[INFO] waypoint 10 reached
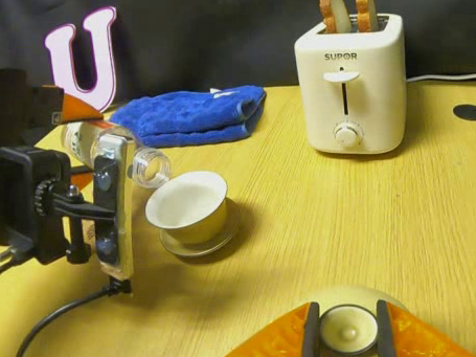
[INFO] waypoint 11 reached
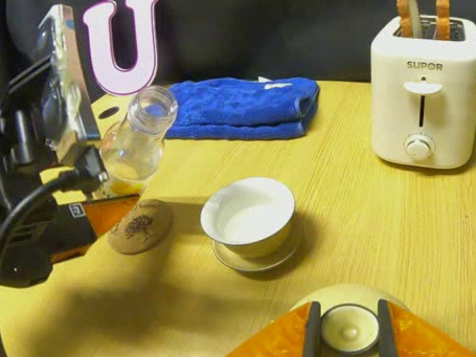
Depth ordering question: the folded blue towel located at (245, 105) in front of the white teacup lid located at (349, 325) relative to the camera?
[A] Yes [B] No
[B] No

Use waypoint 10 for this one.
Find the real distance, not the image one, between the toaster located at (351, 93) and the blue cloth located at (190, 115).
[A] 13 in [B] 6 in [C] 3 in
[A] 13 in

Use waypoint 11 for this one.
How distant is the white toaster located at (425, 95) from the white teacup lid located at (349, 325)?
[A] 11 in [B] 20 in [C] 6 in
[A] 11 in

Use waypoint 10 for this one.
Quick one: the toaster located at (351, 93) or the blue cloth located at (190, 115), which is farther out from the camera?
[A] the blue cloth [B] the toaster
[A] the blue cloth

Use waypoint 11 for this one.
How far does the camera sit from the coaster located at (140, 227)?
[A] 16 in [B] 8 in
[A] 16 in

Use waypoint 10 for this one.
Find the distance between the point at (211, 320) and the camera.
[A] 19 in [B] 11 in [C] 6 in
[B] 11 in

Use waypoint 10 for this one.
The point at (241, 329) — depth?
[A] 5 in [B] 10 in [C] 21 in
[B] 10 in

